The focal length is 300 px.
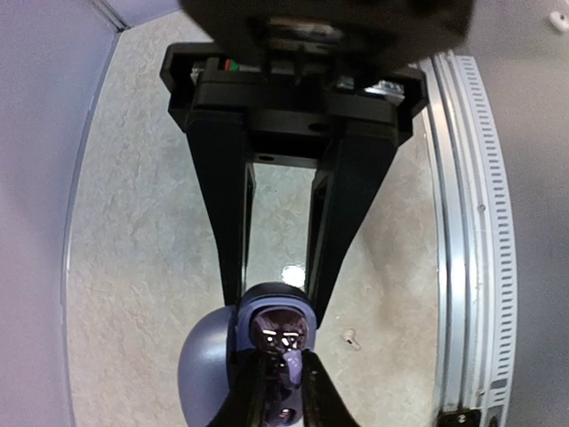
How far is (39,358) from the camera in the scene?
451mm

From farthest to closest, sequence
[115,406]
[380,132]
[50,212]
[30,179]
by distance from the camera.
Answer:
[50,212] > [30,179] > [115,406] > [380,132]

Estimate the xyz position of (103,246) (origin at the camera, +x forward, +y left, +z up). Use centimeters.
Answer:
(52.1, 34.9, -7.3)

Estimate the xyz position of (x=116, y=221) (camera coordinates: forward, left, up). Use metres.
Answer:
(0.524, 0.317, -0.024)

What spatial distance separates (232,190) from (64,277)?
65.8 centimetres

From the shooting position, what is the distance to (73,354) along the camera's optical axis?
0.49 metres

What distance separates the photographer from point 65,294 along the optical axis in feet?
1.73

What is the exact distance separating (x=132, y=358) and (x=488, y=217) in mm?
632

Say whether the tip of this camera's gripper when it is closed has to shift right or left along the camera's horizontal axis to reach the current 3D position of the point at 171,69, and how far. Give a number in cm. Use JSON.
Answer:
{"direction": "left", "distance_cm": 4.0}

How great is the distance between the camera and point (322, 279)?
0.356ft

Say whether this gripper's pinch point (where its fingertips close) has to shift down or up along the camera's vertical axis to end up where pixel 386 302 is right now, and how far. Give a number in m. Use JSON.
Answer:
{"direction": "down", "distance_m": 0.076}

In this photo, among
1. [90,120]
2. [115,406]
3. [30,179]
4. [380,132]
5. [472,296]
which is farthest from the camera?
[90,120]

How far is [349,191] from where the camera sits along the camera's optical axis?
99 mm

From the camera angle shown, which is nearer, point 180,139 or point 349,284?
point 349,284

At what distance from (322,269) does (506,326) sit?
0.41m

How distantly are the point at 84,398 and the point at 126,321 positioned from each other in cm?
24.3

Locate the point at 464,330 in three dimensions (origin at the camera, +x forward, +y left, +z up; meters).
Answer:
(0.350, -0.256, -0.170)

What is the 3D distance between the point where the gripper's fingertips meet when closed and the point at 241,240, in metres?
0.05

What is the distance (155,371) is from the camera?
442 mm

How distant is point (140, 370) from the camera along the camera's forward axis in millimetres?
448

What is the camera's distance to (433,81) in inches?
17.20

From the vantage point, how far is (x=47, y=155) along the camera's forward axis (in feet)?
1.72

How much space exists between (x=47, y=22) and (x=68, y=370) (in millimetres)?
797

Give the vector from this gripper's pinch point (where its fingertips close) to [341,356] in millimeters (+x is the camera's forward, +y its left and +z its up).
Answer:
(292, -83, -152)

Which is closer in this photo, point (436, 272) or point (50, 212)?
point (436, 272)

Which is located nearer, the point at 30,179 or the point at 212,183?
the point at 212,183

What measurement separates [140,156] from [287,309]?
544 mm
